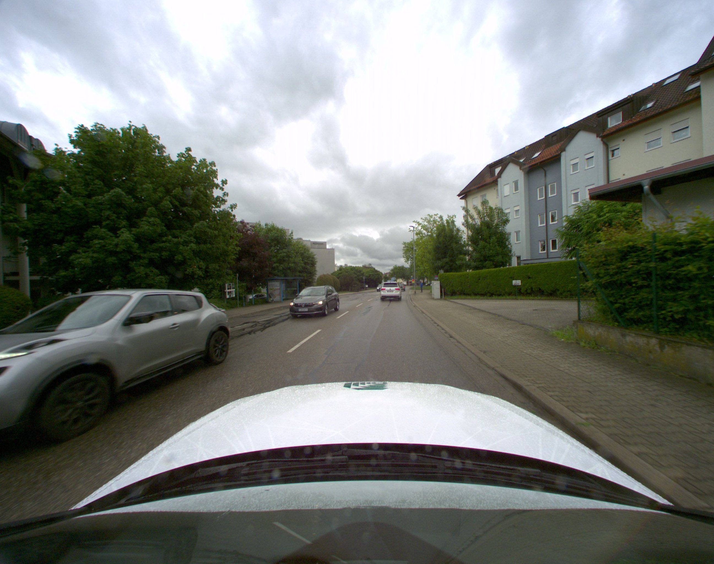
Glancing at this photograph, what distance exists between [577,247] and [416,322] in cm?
552

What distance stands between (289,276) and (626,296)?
26.5 meters

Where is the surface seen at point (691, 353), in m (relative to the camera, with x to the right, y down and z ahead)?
(4.37, 0.96, 3.54)

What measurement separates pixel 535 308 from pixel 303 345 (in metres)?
10.0

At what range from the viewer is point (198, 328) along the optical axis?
15.7 ft

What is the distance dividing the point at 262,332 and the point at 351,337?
3.46 meters

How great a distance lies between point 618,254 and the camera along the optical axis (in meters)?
5.10

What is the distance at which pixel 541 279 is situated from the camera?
1568cm

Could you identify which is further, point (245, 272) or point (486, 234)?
point (486, 234)

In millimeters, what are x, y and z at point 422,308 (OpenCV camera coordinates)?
(3469, 1588, 15302)

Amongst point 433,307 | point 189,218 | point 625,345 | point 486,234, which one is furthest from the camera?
point 486,234

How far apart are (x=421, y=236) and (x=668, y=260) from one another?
6155 centimetres

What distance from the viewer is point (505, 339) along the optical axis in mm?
6572

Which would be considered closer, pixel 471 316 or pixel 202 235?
pixel 471 316

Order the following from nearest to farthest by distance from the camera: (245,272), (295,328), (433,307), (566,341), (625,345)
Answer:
(625,345) → (566,341) → (295,328) → (433,307) → (245,272)

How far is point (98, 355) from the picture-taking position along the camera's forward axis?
3152 millimetres

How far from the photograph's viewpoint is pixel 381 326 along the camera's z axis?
936 centimetres

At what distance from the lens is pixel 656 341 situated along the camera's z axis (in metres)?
4.01

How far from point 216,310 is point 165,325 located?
1.38 metres

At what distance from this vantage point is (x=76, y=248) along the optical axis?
9591 mm

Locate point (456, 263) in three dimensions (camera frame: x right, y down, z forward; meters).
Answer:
(10.88, -1.90, 30.91)

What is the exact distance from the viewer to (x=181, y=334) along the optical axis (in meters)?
4.42

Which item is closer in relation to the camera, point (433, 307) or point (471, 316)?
point (471, 316)
